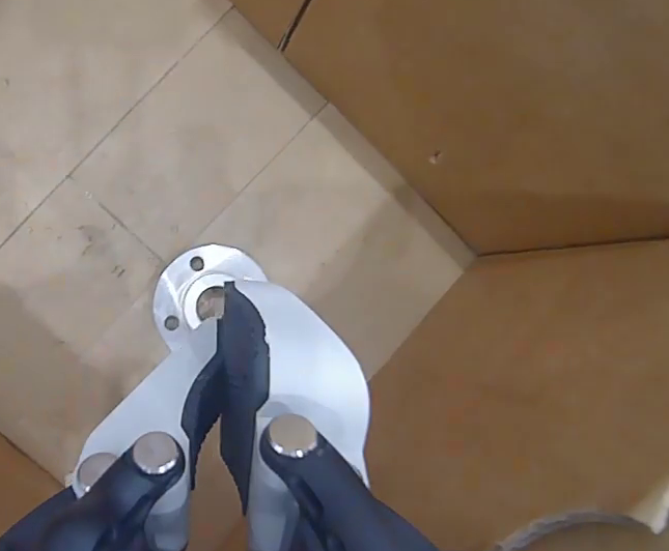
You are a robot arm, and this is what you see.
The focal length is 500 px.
Input: Depth reading at pixel [665, 457]? Measure in inches.
Output: Roughly 4.8 inches.
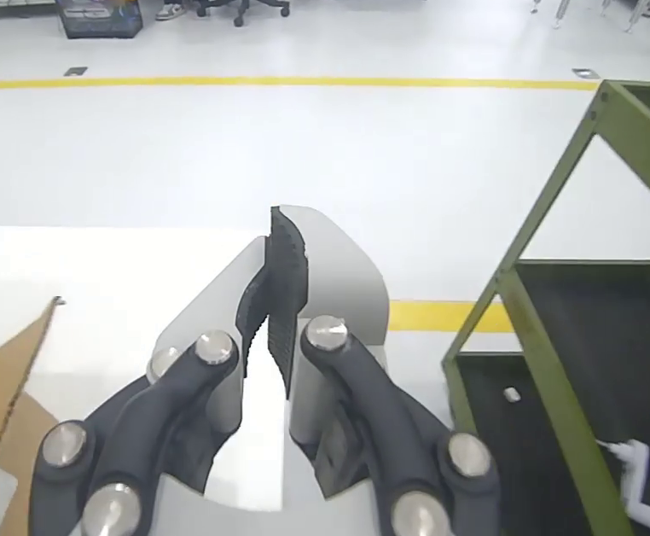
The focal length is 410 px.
Input: Depth reading at the green cart at [545, 207]? Measure in inches.
Output: Roughly 23.9 inches.
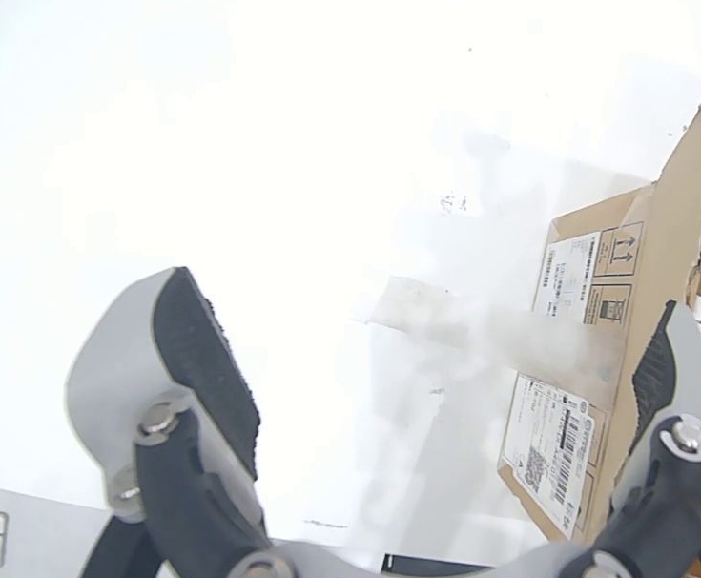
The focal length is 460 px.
Input: Depth reading at pixel [436, 9]? Measure in inches.
Output: Roughly 15.4 inches.
